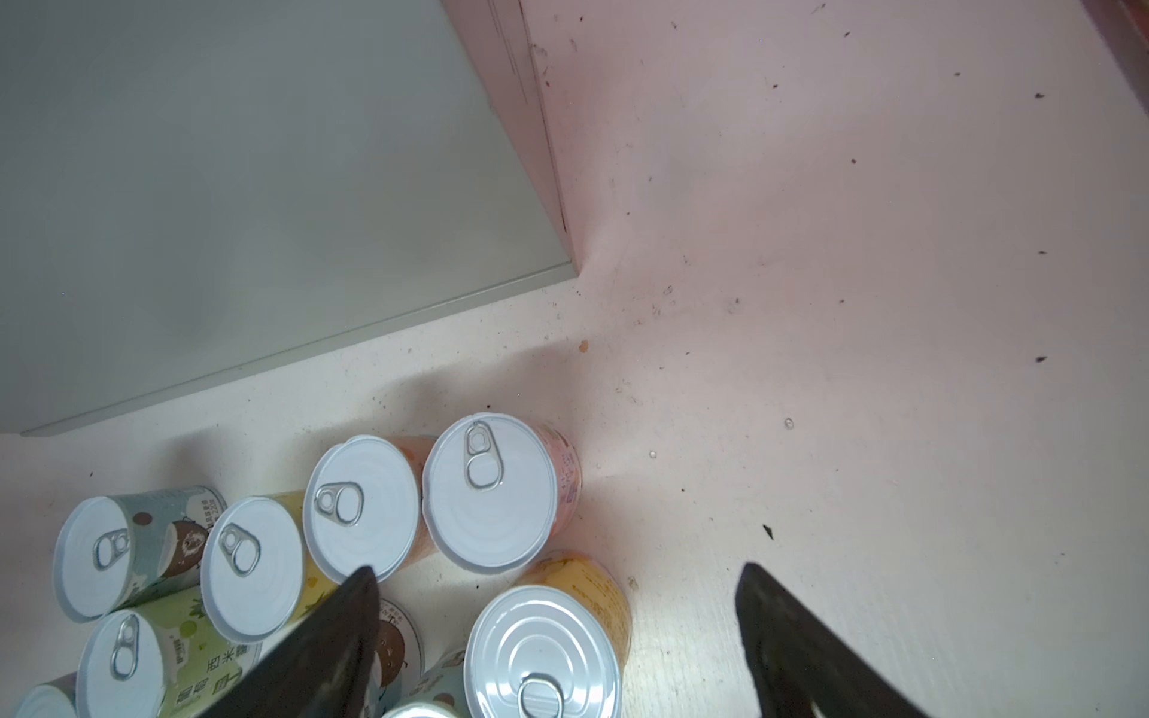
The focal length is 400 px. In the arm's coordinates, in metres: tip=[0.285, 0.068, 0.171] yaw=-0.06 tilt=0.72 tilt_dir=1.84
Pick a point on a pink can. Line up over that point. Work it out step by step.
Pink can: pixel (491, 491)
Going straight down, the gripper lands at: (618, 503)
Error right in the picture ≈ -0.058 m
Error up in the picture ≈ 0.010 m
Picture right, in the arm's axes = (cos(yaw), sin(yaw)) = (cos(-0.06), sin(-0.06)) = (0.998, -0.060)
Picture up, in the arm's axes = (-sin(yaw), cos(yaw)) = (0.060, 0.998)
Move = error right × picture right + error up × picture up = -0.058 × (0.998, -0.060) + 0.010 × (0.060, 0.998) = (-0.057, 0.013) m
Target = tip + move = (0.285, 0.068) + (-0.057, 0.013) = (0.228, 0.081) m
Distance to move = √((-0.057)² + 0.013²) = 0.058 m
Lined up already (within 0.02 m)? 0.058 ≥ 0.02, so no
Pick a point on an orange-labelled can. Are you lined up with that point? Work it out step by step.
Orange-labelled can: pixel (546, 647)
Going straight down, the gripper lands at: (618, 503)
Error right in the picture ≈ -0.029 m
Error up in the picture ≈ -0.054 m
Picture right, in the arm's axes = (cos(yaw), sin(yaw)) = (cos(-0.06), sin(-0.06)) = (0.998, -0.060)
Picture up, in the arm's axes = (-sin(yaw), cos(yaw)) = (0.060, 0.998)
Move = error right × picture right + error up × picture up = -0.029 × (0.998, -0.060) + (-0.054) × (0.060, 0.998) = (-0.032, -0.052) m
Target = tip + move = (0.285, 0.068) + (-0.032, -0.052) = (0.253, 0.016) m
Distance to move = √((-0.032)² + (-0.052)²) = 0.061 m
Lined up (within 0.02 m)? 0.061 ≥ 0.02, so no
